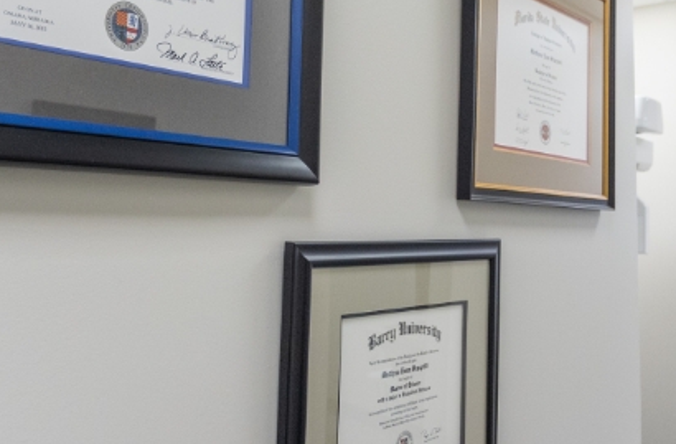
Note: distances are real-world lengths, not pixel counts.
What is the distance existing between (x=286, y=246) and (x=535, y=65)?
1.82ft

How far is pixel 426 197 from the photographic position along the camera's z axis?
93 cm

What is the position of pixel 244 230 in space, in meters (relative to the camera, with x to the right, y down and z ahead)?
(-0.09, 0.01, 0.72)

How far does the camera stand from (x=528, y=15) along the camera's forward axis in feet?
3.57

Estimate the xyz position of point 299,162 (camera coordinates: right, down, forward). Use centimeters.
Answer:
(-4, -6, 74)

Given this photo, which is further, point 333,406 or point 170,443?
point 333,406

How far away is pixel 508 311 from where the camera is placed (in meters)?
1.07

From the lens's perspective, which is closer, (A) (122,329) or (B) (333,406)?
(A) (122,329)

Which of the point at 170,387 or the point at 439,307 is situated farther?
the point at 439,307

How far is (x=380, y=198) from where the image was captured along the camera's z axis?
0.87m

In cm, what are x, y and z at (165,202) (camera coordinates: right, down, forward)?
(-15, -2, 66)

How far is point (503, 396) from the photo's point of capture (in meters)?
1.07

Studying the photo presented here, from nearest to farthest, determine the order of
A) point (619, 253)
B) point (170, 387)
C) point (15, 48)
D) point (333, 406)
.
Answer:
point (15, 48), point (170, 387), point (333, 406), point (619, 253)

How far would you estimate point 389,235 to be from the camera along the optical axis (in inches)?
34.6

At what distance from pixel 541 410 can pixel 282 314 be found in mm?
561

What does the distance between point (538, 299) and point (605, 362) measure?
0.87 ft

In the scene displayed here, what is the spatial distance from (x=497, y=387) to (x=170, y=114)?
613mm

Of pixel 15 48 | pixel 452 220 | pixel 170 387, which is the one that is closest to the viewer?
pixel 15 48

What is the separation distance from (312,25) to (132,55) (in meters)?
0.21

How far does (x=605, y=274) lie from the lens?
1313 mm

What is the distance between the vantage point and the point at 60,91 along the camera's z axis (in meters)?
0.57

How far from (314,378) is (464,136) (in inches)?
15.0

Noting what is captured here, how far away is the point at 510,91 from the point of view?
1055mm
